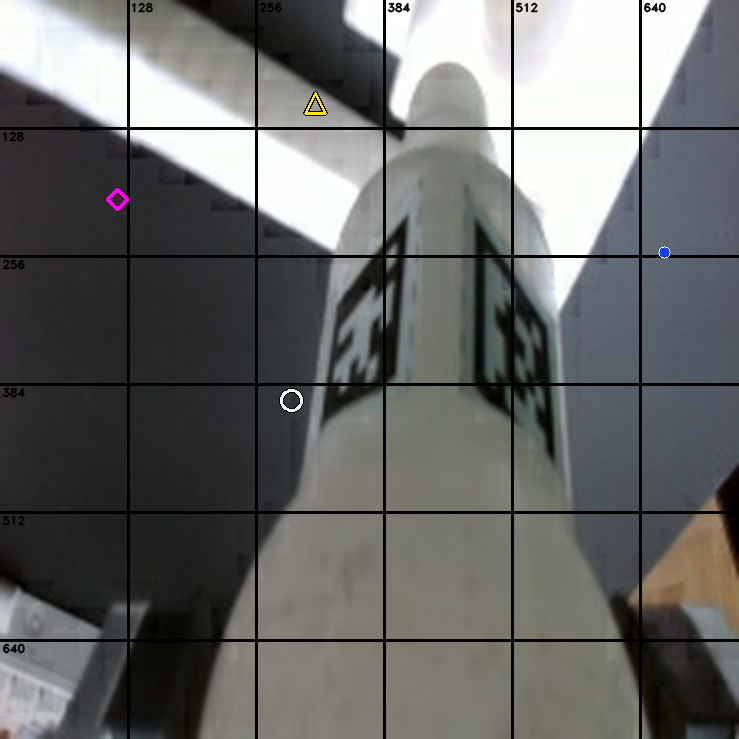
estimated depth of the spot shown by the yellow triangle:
21.2 cm
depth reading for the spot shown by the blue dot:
24.2 cm
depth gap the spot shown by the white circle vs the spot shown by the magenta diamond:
4.9 cm
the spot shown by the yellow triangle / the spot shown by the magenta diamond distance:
10.4 cm
